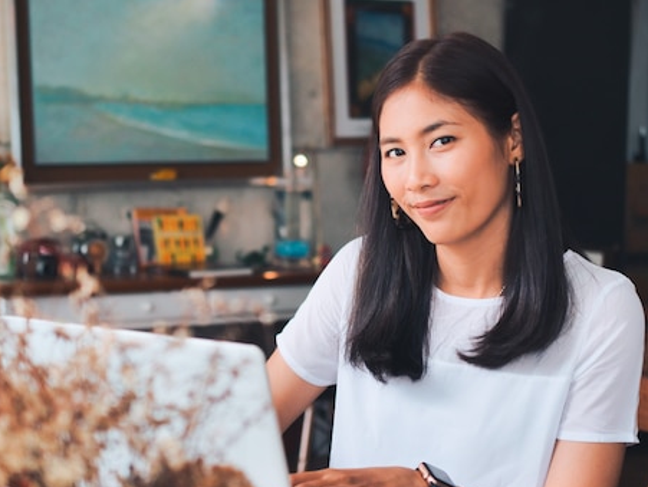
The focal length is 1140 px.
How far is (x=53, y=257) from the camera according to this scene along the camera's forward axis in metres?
4.57

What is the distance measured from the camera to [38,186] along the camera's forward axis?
15.9ft

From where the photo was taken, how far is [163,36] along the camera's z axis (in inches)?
202

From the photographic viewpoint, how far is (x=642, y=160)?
7.07m

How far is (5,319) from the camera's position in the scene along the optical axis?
111 cm

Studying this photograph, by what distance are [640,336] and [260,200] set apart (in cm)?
389

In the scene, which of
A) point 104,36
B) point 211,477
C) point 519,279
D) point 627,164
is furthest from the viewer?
point 627,164

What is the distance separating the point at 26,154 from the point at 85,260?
0.53 meters

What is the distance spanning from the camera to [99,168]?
4.97 metres

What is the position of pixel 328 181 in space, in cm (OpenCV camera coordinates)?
(2, -31, 572)

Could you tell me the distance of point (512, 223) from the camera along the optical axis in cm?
184

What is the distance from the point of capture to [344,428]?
194cm

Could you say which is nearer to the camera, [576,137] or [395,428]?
[395,428]

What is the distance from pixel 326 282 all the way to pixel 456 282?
250mm

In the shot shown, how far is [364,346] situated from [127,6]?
3503 millimetres

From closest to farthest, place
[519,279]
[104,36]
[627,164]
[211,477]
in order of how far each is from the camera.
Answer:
1. [211,477]
2. [519,279]
3. [104,36]
4. [627,164]

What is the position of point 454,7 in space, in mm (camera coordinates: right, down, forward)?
(692, -1247, 6081)

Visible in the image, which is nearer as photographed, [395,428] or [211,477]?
[211,477]

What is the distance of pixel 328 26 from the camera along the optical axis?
5.61 m

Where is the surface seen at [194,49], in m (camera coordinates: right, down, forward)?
(-0.59, -0.88, 5.22)

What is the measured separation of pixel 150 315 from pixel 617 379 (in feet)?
10.2

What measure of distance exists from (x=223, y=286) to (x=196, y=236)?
0.45 metres

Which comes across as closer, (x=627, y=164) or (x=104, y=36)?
(x=104, y=36)
